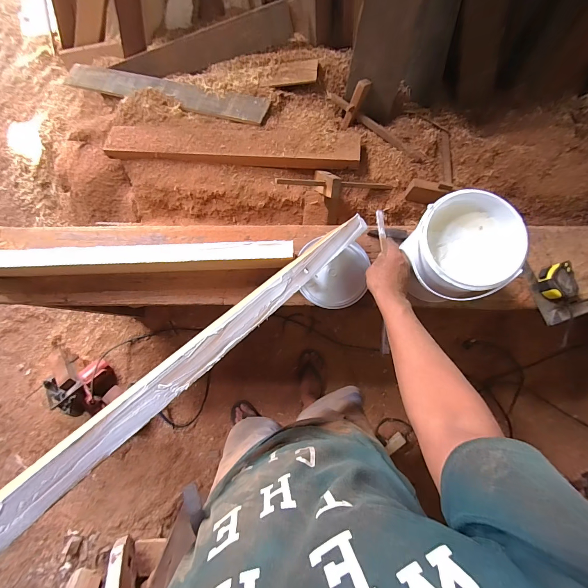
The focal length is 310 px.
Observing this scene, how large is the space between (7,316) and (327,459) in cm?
171.9

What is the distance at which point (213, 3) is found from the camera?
101.0cm

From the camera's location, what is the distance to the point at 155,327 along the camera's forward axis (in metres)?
1.342

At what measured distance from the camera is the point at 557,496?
25.6cm

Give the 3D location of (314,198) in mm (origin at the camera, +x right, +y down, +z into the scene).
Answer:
(61, -281, 909)

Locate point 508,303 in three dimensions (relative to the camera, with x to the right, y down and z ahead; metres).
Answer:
(0.492, 0.021, 0.707)

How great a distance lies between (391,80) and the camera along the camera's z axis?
87.0cm

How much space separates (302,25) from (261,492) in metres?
1.192

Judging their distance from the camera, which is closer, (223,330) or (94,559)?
(223,330)

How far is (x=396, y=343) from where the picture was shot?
505 millimetres

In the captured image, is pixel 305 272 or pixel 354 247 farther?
pixel 354 247

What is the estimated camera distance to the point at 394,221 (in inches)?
36.45

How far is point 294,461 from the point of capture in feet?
1.304

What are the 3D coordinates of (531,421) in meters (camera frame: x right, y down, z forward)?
(1.024, 0.548, 1.328)

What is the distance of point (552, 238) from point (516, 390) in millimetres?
904

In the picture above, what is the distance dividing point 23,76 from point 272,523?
2134mm

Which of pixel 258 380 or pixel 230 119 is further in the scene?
pixel 258 380

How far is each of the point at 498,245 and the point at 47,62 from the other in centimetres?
203.4

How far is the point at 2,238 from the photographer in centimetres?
78.3

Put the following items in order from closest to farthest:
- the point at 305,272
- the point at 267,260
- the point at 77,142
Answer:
the point at 305,272 < the point at 267,260 < the point at 77,142

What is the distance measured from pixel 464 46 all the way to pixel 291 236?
32.58 inches

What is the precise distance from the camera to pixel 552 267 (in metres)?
0.679

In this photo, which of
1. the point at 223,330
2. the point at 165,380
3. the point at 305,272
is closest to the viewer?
the point at 165,380
